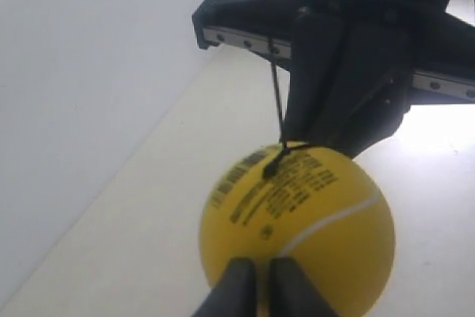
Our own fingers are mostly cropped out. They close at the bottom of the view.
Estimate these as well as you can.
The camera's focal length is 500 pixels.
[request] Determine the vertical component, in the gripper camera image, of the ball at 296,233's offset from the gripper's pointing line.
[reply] 0.015 meters up
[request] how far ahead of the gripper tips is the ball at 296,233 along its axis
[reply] 0.013 meters
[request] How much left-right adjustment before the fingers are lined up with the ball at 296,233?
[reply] 0.007 meters right
